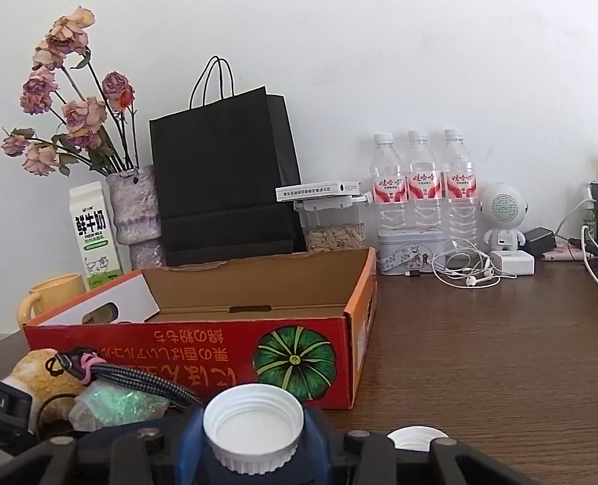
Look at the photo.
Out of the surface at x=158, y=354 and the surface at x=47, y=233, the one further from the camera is the surface at x=47, y=233.
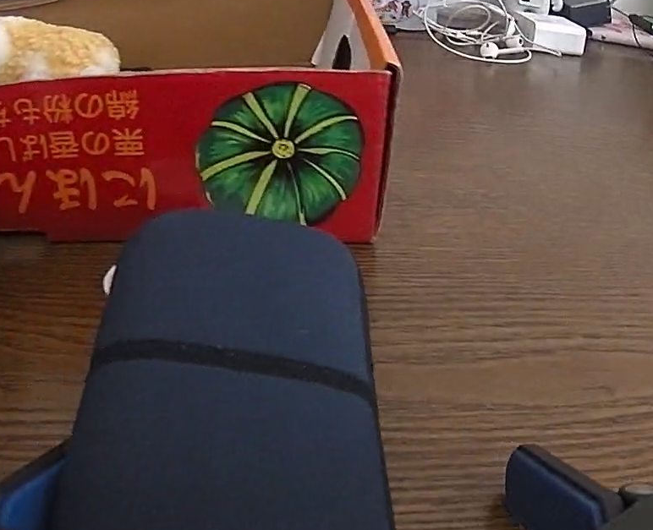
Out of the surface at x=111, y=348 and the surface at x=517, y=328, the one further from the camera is the surface at x=517, y=328.
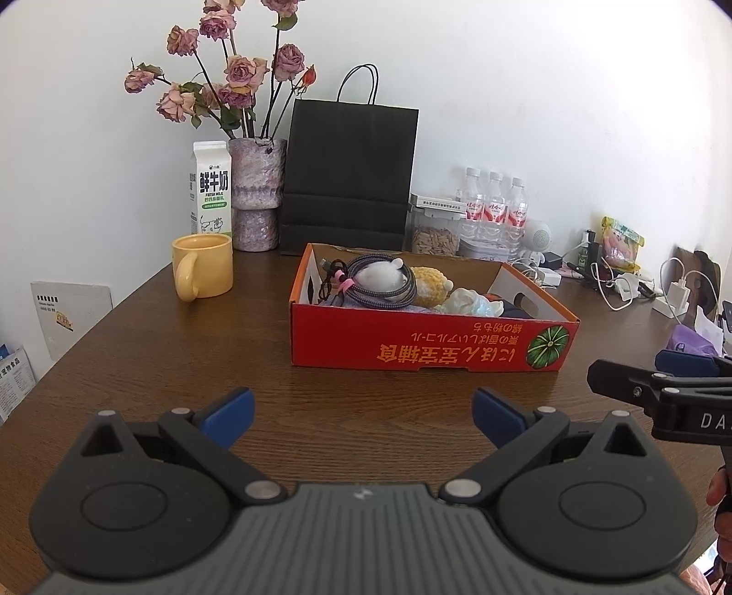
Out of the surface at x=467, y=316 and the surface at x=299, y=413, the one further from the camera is the surface at x=467, y=316.
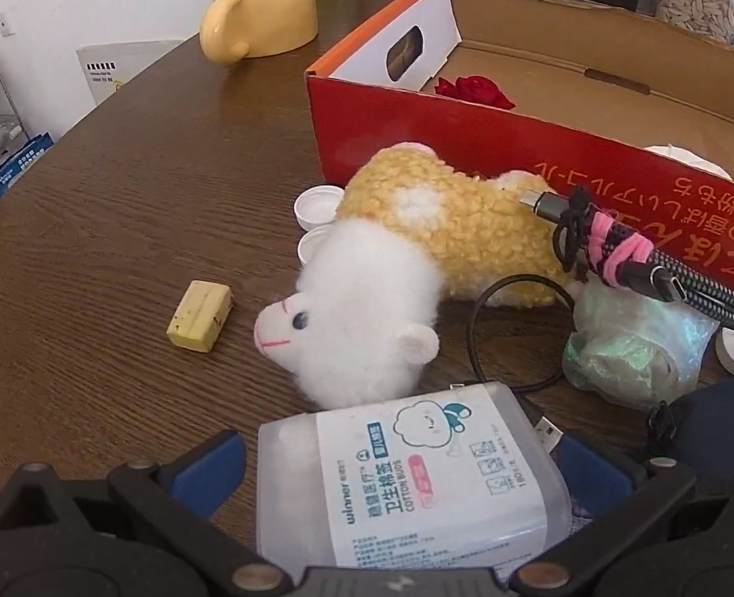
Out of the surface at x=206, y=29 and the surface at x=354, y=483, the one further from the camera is the surface at x=206, y=29.
